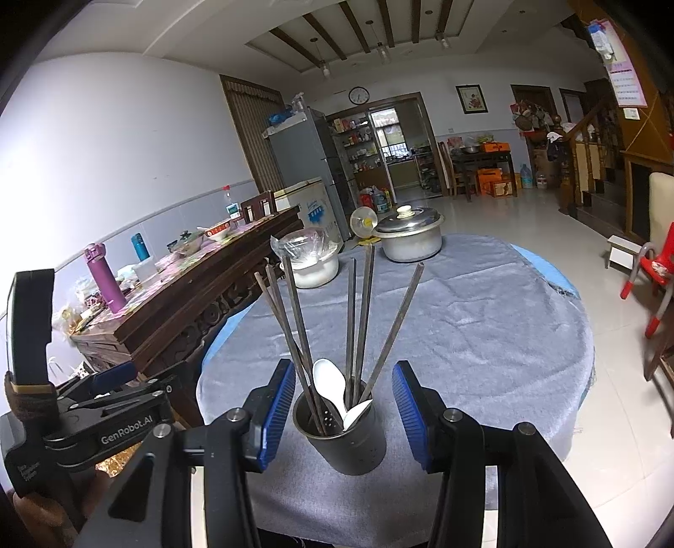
Distance of the surface at (549, 271) from the lens?
1) 0.303 m
2) 0.687 m
3) 0.457 m
4) 1.035 m
Answer: 3)
For this photo, is the surface at (300, 418) or the surface at (275, 106) closer to the camera?
1) the surface at (300, 418)
2) the surface at (275, 106)
Answer: 1)
Is the surface at (438, 385) less than 0.2 m from the camera?
1) No
2) Yes
Answer: 1)
How far is the surface at (198, 350) from where the picture was taken?
1) 0.966 m
2) 0.607 m
Answer: 2)
